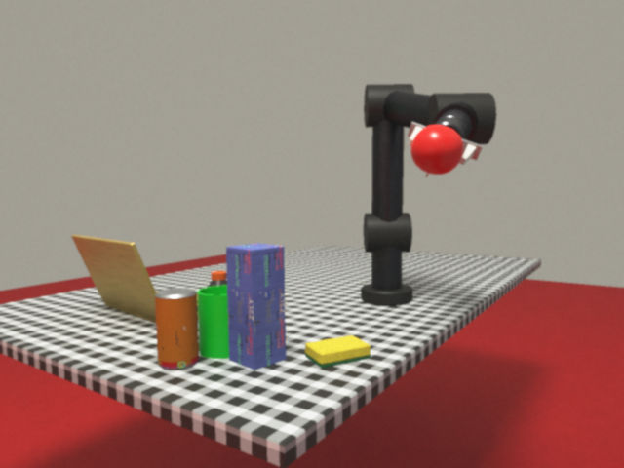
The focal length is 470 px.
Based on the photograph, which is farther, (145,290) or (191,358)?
(145,290)

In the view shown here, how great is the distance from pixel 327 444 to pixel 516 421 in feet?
2.477

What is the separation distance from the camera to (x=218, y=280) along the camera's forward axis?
3.035 feet

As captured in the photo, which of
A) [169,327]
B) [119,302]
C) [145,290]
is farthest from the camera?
[119,302]

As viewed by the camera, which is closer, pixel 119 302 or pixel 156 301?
pixel 156 301

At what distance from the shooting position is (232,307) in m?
0.783

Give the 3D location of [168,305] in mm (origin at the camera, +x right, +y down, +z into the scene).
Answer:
(-226, 113, 746)

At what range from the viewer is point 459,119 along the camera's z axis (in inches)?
31.93

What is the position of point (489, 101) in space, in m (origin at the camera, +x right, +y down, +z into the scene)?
(0.337, -0.250, 0.899)

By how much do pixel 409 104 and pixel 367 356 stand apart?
54.9 cm

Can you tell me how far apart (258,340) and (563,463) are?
1.349m

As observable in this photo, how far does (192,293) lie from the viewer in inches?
30.21

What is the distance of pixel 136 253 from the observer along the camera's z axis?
942 millimetres

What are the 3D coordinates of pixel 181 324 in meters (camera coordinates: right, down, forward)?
(-0.206, 0.143, 0.752)

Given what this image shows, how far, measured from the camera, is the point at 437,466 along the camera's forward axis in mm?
1555

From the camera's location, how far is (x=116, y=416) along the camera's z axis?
75.99 inches

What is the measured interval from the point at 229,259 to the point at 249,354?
0.155m

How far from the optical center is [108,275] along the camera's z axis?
3.589 feet

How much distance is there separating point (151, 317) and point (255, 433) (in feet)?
1.827

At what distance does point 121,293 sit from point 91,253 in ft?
0.395

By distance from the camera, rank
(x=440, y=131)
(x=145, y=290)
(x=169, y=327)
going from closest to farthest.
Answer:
1. (x=440, y=131)
2. (x=169, y=327)
3. (x=145, y=290)

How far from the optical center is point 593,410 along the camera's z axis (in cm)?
192.8
